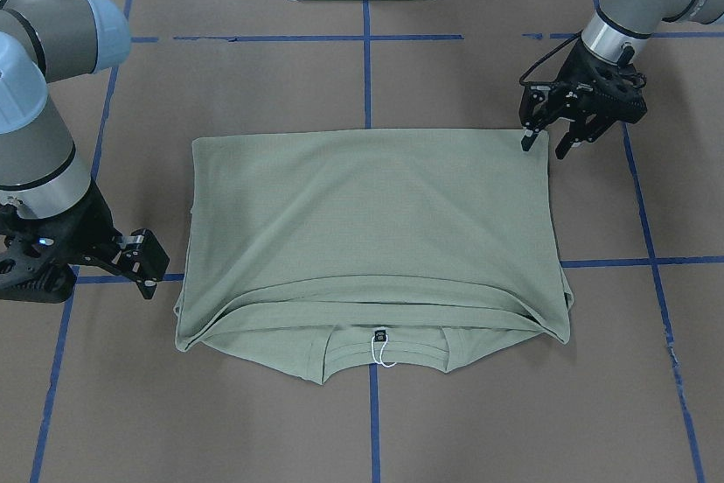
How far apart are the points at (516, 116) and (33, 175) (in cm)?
66.8
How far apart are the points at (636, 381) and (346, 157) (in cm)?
49.9
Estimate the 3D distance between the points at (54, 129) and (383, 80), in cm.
54.5
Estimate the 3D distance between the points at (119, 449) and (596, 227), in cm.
68.9
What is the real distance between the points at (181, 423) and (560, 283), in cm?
51.7
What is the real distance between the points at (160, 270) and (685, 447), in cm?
66.1
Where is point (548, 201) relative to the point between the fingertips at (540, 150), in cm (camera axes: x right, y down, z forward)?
0.5, 7.5, -2.8
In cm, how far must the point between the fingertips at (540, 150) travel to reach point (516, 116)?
8.3
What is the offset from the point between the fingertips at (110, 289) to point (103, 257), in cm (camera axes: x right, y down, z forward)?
2.8, -4.3, -7.0
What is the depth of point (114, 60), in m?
0.637
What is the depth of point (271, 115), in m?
0.928
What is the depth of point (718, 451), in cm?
75.4
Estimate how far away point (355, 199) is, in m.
0.865
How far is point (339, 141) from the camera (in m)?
0.905
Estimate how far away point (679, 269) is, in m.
0.852
